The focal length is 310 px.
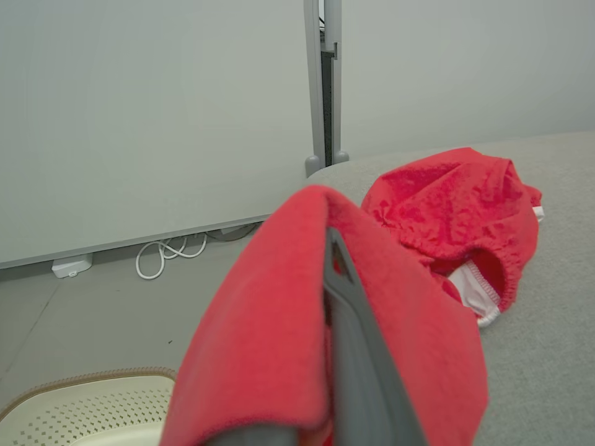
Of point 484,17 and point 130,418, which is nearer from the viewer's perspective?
point 130,418

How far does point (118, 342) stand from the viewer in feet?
2.24

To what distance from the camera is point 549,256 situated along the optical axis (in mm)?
276

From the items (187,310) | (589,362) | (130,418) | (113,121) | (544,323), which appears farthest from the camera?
(187,310)

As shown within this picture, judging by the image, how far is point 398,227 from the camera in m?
0.28

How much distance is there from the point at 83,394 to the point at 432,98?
0.92 metres

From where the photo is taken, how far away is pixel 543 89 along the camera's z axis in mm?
749

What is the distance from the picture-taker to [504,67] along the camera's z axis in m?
0.70

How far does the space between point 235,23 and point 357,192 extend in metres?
0.44

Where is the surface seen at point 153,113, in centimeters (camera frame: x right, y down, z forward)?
(-31.0, -23.6, 66.6)

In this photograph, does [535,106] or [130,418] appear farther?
[535,106]

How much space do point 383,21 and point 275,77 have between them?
257 millimetres

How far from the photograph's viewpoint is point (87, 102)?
2.077 ft

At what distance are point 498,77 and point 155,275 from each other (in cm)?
103.0

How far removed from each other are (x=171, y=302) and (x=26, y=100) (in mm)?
519

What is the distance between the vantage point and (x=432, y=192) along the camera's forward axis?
1.016 ft

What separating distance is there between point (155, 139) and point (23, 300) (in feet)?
1.87

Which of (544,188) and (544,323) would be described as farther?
(544,188)

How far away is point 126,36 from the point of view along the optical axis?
0.57 meters

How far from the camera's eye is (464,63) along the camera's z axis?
0.69 m

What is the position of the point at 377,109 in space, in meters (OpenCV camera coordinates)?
(0.197, -0.281, 0.736)

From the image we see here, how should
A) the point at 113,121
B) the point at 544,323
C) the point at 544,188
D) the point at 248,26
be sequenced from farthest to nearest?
1. the point at 113,121
2. the point at 248,26
3. the point at 544,188
4. the point at 544,323

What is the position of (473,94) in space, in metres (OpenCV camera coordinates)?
(0.452, -0.331, 0.736)
